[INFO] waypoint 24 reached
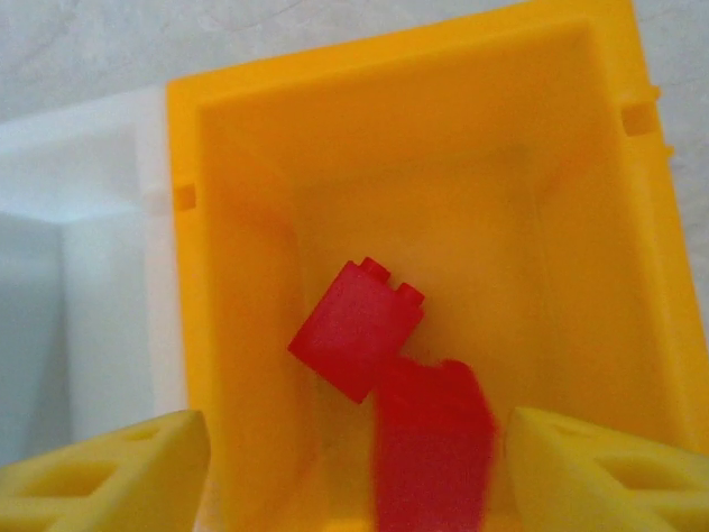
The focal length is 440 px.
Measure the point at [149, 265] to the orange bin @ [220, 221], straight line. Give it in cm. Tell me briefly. Approximately 2.2 centimetres.
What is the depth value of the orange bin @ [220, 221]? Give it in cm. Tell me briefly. Somewhere near 12.3 centimetres.
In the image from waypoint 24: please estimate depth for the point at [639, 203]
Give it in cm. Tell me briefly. Close to 9.8 centimetres.
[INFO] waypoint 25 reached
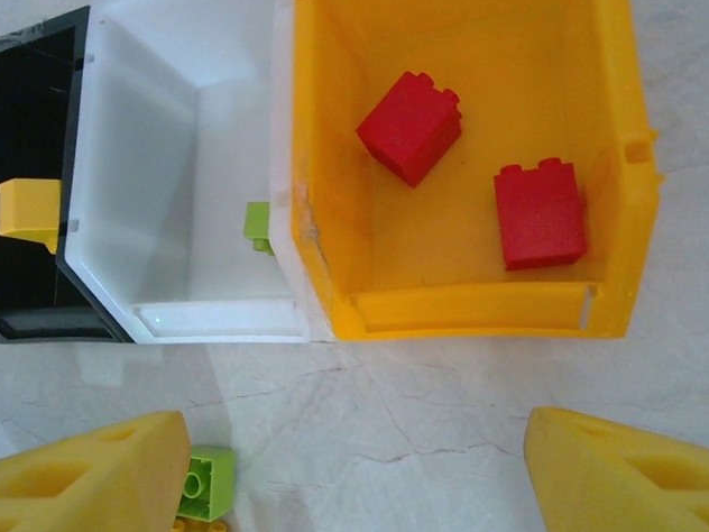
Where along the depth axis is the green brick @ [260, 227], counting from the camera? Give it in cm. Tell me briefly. 22.6 centimetres, roughly.
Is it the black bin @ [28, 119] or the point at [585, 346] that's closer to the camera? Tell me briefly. It looks like the point at [585, 346] is nearer.
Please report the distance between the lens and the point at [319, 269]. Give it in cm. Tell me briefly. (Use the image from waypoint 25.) About 17.7 centimetres from the camera.
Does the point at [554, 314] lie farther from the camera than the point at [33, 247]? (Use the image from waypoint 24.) nope
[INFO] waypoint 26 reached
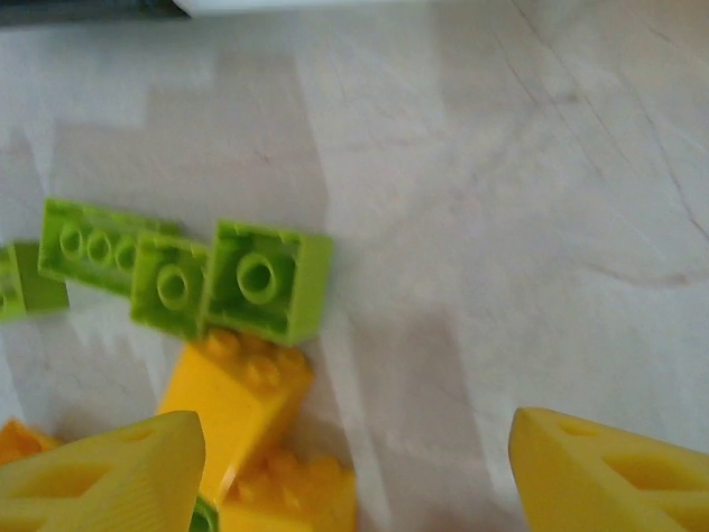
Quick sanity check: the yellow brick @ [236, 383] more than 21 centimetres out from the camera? nope
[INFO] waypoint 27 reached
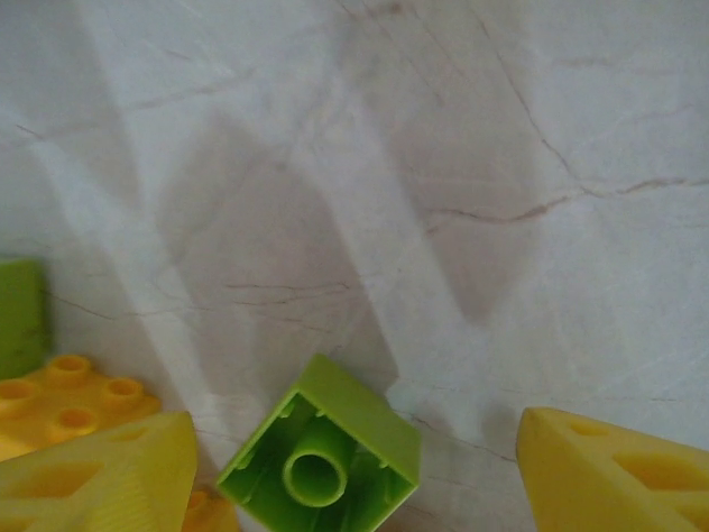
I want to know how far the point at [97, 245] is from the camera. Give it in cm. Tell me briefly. Roughly 11.5 centimetres.
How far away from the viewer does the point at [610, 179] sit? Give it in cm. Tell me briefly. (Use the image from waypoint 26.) It's about 11.5 centimetres away.
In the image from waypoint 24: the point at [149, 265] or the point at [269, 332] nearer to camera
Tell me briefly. It looks like the point at [149, 265] is nearer.
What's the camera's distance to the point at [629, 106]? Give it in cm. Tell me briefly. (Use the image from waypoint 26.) It's roughly 11.3 centimetres from the lens.
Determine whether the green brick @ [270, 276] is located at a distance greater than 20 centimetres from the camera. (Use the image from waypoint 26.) nope
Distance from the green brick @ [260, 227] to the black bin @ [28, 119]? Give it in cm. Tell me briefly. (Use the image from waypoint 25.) About 21.3 centimetres, straight-line.
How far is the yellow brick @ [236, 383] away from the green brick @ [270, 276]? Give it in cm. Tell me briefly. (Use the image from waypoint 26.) Just about 3.3 centimetres.
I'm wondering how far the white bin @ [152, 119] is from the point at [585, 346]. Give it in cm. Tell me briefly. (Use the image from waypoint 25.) Roughly 26.0 centimetres.
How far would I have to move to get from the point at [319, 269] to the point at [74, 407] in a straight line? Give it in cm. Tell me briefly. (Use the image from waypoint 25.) I get 23.6 centimetres.
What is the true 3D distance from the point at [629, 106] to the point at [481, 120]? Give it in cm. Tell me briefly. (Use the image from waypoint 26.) It comes to 3.7 centimetres.
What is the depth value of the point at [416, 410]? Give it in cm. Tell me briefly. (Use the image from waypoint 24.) It's about 12.2 centimetres away.
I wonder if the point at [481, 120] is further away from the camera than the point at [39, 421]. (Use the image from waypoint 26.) nope
